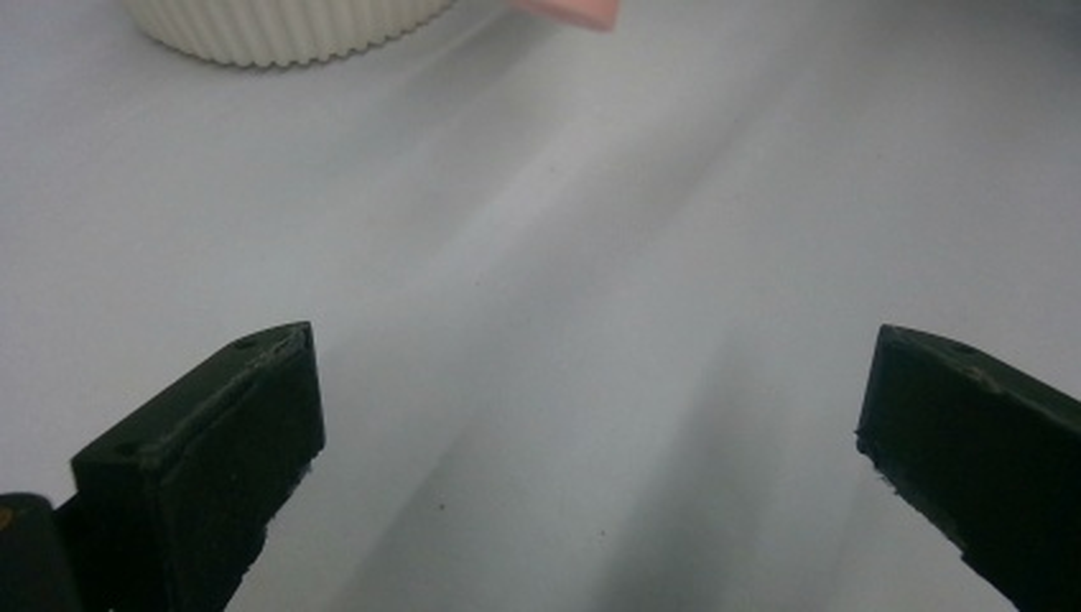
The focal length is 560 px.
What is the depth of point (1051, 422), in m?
0.062
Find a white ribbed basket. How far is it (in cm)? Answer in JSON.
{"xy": [240, 31], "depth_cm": 18.7}
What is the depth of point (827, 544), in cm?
12.2
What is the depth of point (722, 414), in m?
0.139
